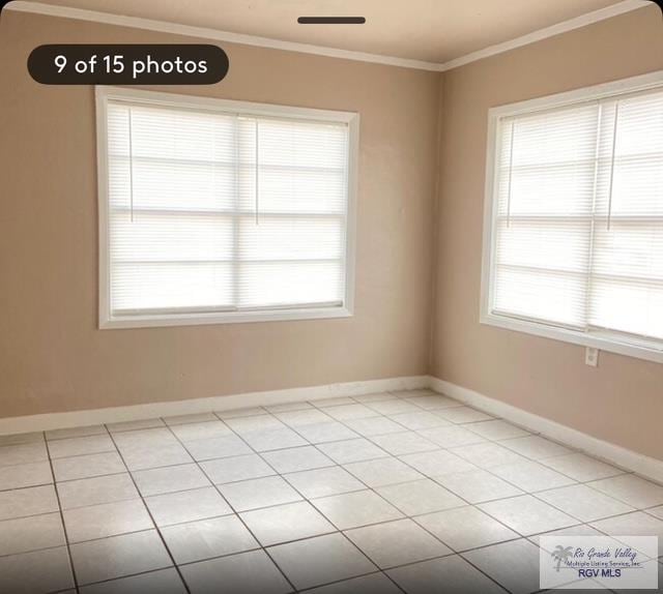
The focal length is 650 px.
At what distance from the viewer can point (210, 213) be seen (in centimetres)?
433

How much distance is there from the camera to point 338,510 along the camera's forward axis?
295cm

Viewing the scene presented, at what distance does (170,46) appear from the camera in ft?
13.2

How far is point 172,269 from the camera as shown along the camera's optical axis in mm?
4266

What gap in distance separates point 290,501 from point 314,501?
4.4 inches

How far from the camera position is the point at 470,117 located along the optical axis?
4.64 m

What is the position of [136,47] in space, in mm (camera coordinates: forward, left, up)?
(3943, 1181, 1513)

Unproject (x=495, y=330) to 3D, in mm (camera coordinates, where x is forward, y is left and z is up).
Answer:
(4492, -1131, -232)

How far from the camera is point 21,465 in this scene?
3420 mm

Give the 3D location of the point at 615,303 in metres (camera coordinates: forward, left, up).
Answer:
(3.62, -1.58, -0.04)

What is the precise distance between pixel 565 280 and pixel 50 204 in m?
3.11

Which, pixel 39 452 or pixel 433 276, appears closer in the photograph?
pixel 39 452

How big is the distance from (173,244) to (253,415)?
125cm

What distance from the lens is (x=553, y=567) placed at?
2500mm

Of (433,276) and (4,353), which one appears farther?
(433,276)

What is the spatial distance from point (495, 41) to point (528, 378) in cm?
221

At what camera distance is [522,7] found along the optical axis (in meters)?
3.63

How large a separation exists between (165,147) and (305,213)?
41.6 inches

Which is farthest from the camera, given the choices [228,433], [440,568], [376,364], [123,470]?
[376,364]

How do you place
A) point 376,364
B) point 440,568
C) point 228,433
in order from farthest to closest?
1. point 376,364
2. point 228,433
3. point 440,568

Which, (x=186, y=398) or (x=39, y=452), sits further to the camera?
(x=186, y=398)

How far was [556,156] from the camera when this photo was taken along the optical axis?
3969 millimetres

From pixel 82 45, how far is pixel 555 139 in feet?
9.46
